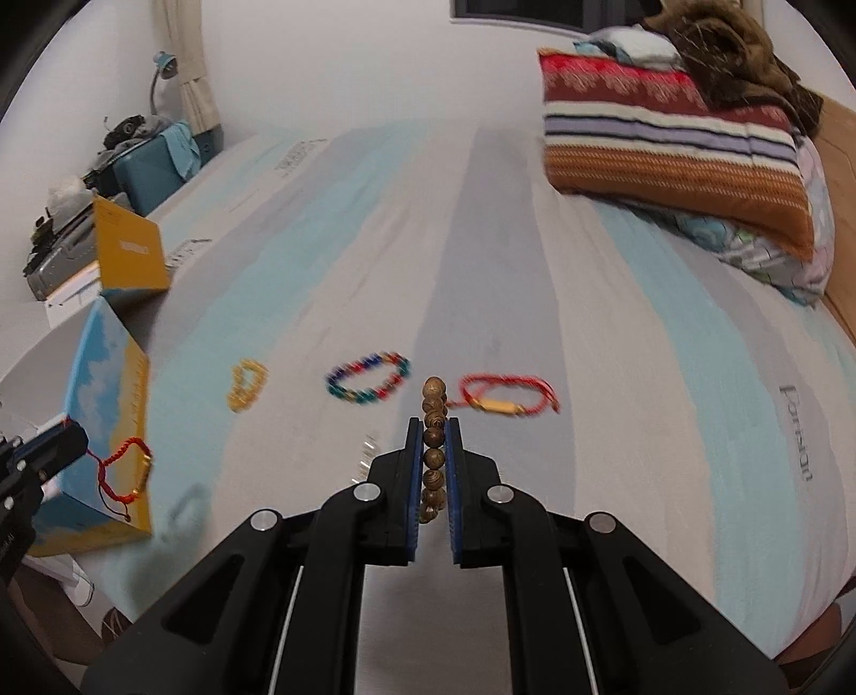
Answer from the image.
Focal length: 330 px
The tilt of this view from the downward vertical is 43 deg.
